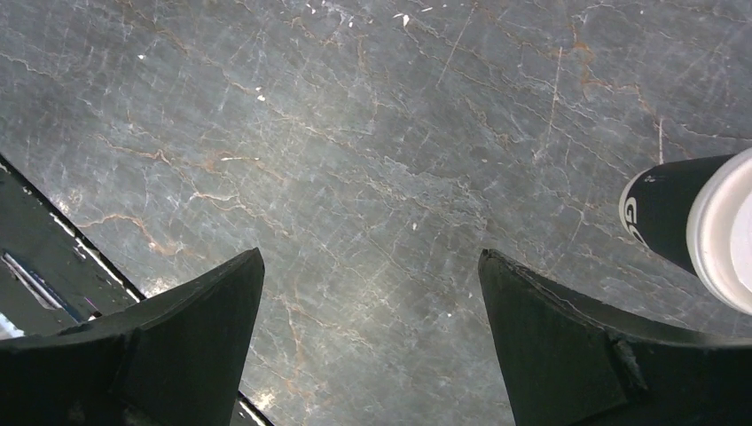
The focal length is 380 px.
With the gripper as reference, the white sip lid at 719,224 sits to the right.
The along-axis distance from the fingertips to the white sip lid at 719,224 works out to 28 millimeters.
